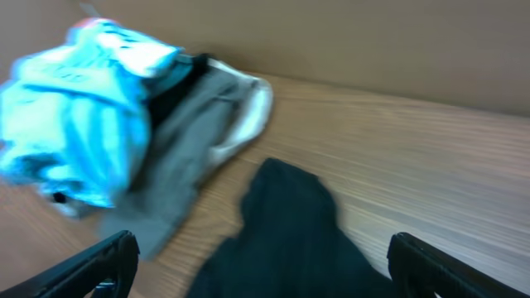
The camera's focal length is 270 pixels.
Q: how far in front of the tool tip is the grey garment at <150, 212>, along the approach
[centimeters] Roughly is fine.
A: Roughly 19 cm
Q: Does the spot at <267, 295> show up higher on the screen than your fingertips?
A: No
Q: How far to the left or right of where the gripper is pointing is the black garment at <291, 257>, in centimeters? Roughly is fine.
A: Right 3 cm
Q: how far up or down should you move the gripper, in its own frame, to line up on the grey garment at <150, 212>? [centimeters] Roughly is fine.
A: Down 13 cm
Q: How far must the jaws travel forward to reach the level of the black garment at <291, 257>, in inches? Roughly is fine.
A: Roughly 5 in
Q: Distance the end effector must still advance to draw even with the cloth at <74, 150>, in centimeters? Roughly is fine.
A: Roughly 15 cm
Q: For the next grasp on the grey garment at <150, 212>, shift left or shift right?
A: Left
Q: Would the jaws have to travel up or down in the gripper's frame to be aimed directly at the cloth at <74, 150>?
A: Down
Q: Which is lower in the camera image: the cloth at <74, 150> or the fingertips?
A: The fingertips
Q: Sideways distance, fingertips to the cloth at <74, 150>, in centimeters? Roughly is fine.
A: Left 17 cm
